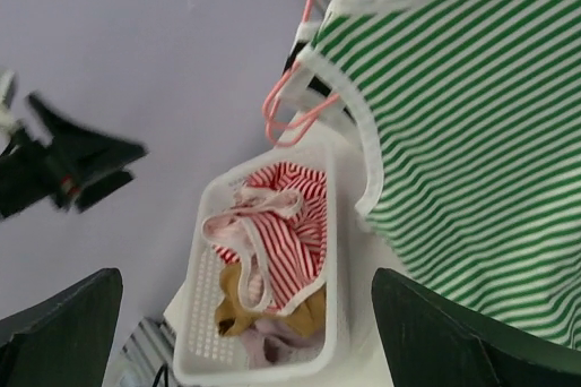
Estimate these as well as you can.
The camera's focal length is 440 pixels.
### Ignoring left-right and up-down, how far ahead of the fingers along the gripper's pointing direction is the striped cloth located at (275, 225)? No need to be exact.
roughly 289 millimetres

### Ignoring left-right and up-down, how far ahead of the fingers along the gripper's pointing direction is the green-and-white striped garment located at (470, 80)? No need to be exact.
roughly 187 millimetres

### To get my fingers lined up with the striped cloth located at (275, 225), which way and how far do I move sideways? No need to be exact.
35 millimetres right

### Where is the green-and-white striped garment left-right relative to the gripper fingers, and how far? No need to be exact.
153 millimetres right

